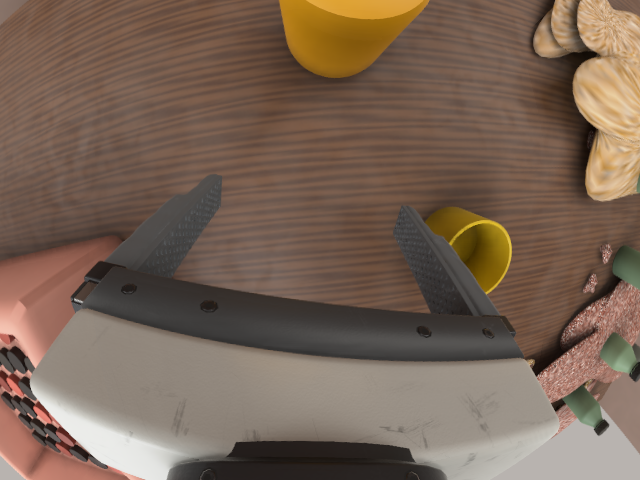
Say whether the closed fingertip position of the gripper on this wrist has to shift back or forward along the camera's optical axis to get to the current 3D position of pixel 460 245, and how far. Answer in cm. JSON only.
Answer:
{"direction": "forward", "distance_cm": 5.5}

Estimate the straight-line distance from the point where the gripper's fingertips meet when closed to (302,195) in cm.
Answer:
4.5

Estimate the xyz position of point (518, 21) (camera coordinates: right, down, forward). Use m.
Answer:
(0.206, -0.226, 0.195)

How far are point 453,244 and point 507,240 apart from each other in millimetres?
60

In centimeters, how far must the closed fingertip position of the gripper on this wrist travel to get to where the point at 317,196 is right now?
4.5

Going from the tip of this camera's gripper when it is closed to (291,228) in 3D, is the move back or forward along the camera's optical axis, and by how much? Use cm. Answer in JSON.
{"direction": "forward", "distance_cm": 5.2}

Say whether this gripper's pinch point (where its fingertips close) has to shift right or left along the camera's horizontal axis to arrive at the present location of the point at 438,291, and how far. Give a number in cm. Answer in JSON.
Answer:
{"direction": "right", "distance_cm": 6.5}

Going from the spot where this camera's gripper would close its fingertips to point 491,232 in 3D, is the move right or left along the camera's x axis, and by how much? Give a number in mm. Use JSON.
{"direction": "right", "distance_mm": 158}

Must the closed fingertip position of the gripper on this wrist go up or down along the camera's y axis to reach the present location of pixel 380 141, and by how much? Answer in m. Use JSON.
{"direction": "up", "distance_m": 0.058}

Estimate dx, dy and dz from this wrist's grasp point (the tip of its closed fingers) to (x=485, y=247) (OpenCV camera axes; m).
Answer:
(0.162, 0.032, 0.040)

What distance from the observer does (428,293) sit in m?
0.146

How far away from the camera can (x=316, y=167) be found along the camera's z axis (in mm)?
242

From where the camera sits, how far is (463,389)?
0.058m

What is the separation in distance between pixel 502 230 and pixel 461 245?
0.060 m

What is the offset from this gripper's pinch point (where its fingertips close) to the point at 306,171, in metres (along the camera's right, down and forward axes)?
(-0.005, -0.032, 0.036)

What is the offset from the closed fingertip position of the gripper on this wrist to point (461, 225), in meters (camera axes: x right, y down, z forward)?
(0.114, 0.014, 0.000)

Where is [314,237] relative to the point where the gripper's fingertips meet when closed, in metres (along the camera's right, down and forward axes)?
(0.002, 0.023, 0.055)

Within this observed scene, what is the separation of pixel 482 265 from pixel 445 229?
0.066 metres

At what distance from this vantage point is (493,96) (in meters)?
0.224

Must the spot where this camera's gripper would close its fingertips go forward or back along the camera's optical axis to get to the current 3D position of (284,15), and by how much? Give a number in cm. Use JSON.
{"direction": "back", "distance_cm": 7.4}
